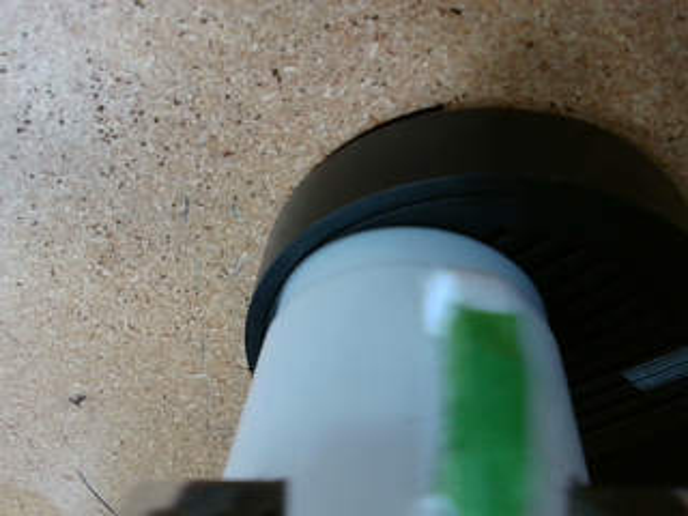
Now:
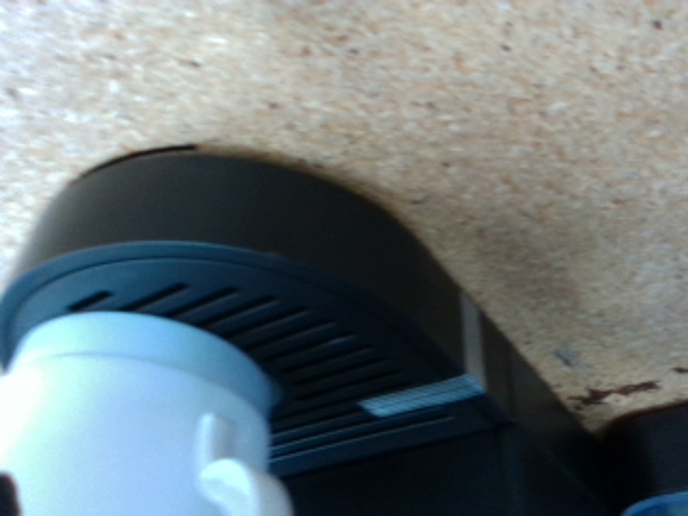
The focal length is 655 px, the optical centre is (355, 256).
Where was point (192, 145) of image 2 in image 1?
[440, 105]
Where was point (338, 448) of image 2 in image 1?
[593, 439]
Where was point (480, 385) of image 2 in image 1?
out of view
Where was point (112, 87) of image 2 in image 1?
[372, 51]
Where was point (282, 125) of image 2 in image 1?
[536, 66]
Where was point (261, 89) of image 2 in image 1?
[519, 27]
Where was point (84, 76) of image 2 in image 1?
[347, 43]
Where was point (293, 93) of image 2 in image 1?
[551, 26]
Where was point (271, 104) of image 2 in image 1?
[528, 43]
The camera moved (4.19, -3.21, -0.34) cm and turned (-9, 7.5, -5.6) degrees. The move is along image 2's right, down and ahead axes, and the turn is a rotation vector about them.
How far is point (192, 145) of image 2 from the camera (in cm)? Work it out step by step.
In image 1: (440, 105)
Lens distortion: small
Corrected for the turn = (440, 105) rotated by (9, -7.5, 5.6) degrees = (376, -1)
Shift in x = 376 - 192 = 184 px
Pixels from centre = 376 - 355 = 21 px
Depth = (focal length * move right - pixels from centre * move ahead) / shift = (655 * 4.19 - 21 * (-0.34)) / 184 = (2744.45 - (-7.14)) / 184 = 2751.59 / 184 = 15.0 cm
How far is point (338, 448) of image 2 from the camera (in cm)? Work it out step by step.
In image 1: (593, 439)
Lens distortion: small
Corrected for the turn = (593, 439) rotated by (9, -7.5, 5.6) degrees = (481, 344)
Shift in x = 481 - 338 = 143 px
Pixels from centre = 481 - 355 = 126 px
Depth = (focal length * move right - pixels from centre * move ahead) / shift = (655 * 4.19 - 126 * (-0.34)) / 143 = (2744.45 - (-42.84)) / 143 = 2787.29 / 143 = 19.5 cm
